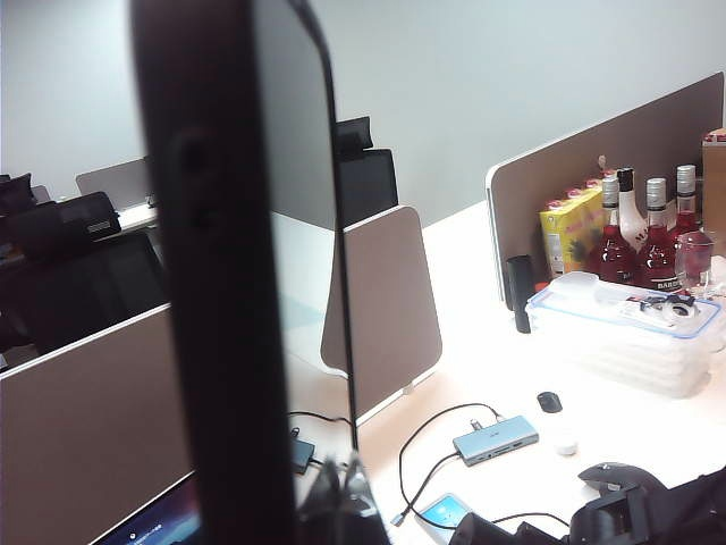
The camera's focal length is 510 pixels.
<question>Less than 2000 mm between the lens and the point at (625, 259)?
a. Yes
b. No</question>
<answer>a</answer>
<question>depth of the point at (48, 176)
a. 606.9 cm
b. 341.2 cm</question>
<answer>b</answer>
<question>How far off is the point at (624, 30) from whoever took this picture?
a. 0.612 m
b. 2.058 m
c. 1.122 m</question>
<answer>b</answer>
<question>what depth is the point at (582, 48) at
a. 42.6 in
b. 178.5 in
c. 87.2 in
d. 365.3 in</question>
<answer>c</answer>
